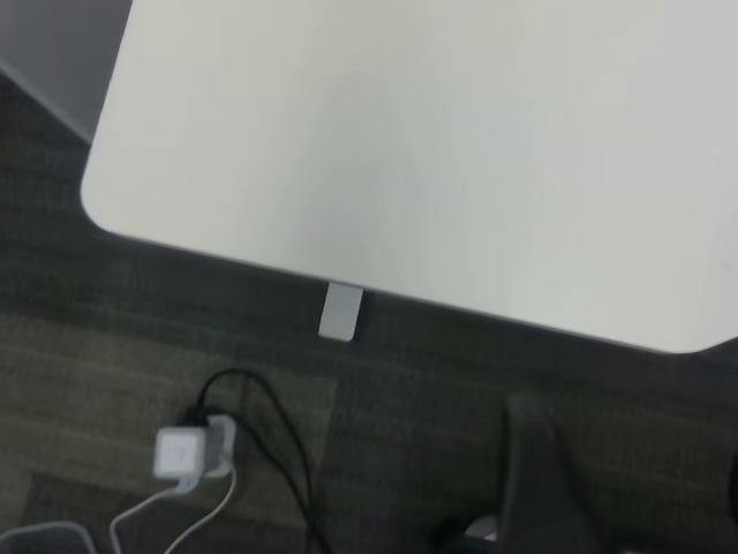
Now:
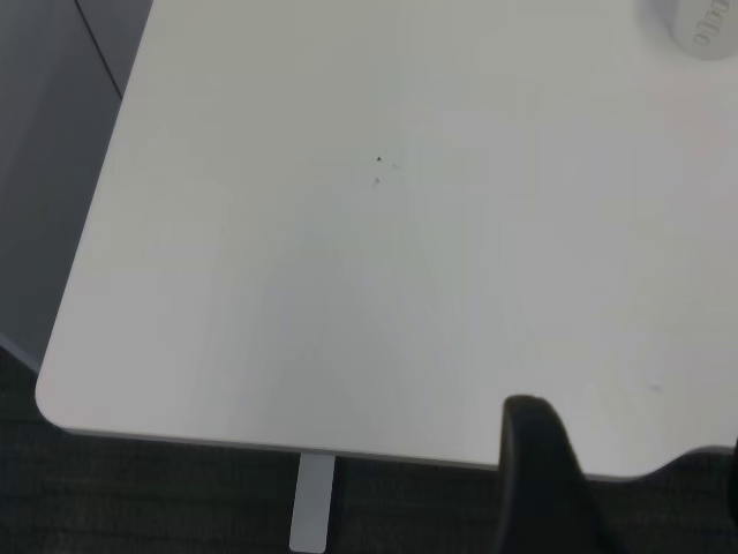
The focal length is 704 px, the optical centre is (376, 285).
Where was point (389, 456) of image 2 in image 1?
[433, 302]
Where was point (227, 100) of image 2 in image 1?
out of view
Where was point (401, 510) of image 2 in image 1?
[428, 312]
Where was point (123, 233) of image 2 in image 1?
[170, 25]
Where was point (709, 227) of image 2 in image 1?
out of view
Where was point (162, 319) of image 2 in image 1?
[210, 130]
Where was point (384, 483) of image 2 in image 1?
hidden
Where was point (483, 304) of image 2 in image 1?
[557, 152]
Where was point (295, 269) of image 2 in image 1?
[355, 89]
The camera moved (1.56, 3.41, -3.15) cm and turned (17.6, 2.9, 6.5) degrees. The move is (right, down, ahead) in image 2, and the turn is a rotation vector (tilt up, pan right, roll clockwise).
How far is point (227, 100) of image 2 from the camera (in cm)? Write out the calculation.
Same point in image 1: out of view, so can't triangulate
Depth: about 59.5 cm
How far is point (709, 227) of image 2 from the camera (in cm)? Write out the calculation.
Same point in image 1: out of view, so can't triangulate
Depth: about 53.6 cm
